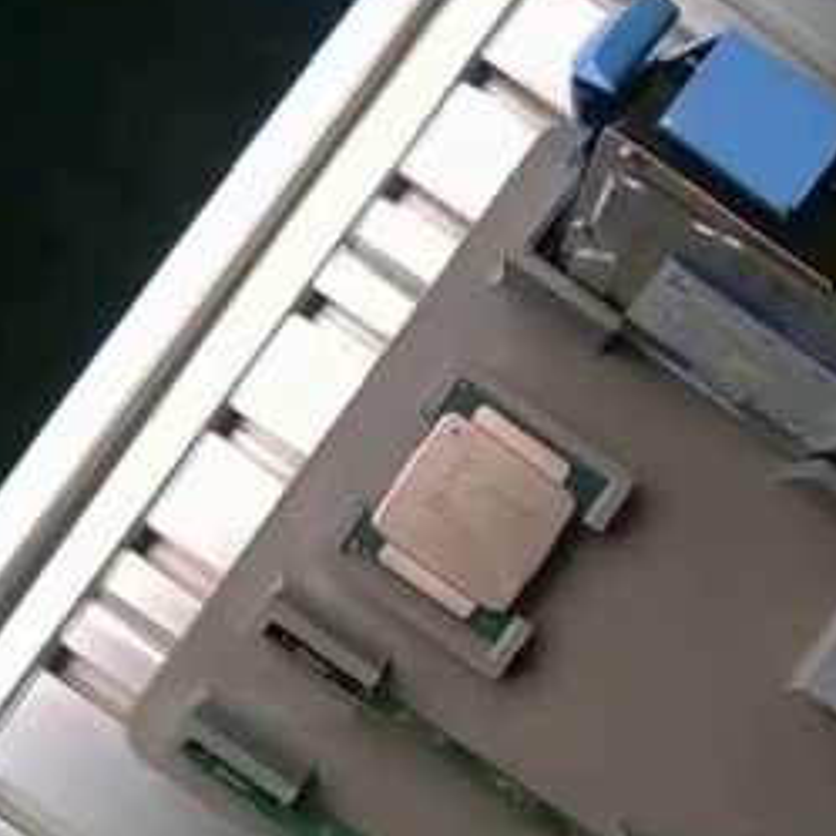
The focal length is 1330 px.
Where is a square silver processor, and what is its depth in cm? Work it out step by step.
Pixel: (475, 512)
Edge pixels: (410, 457), (550, 557)
Apparent span = √((550 - 410)² + (557 - 457)²) = 172 px
Physical span ≈ 4.5 cm
Depth = focal length × physical span / apparent span = 1330 × 4.5 / 172 = 34.8 cm
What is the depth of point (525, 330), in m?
0.36
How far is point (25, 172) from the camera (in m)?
1.18
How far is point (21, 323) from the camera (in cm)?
116.9
